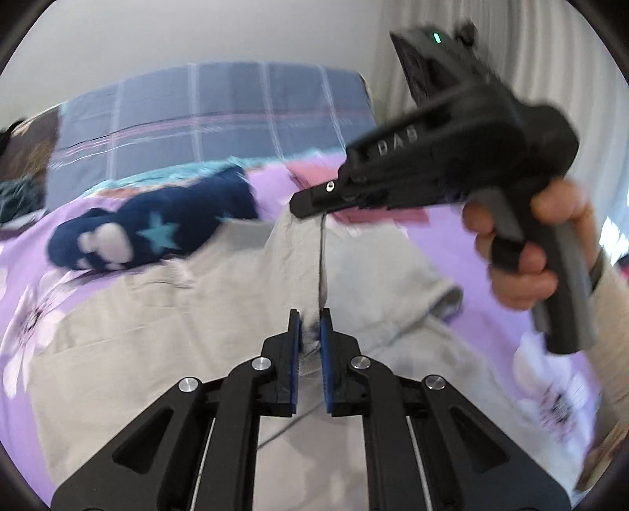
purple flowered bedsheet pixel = 464,244
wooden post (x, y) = not in view
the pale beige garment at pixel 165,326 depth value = 20.4 centimetres
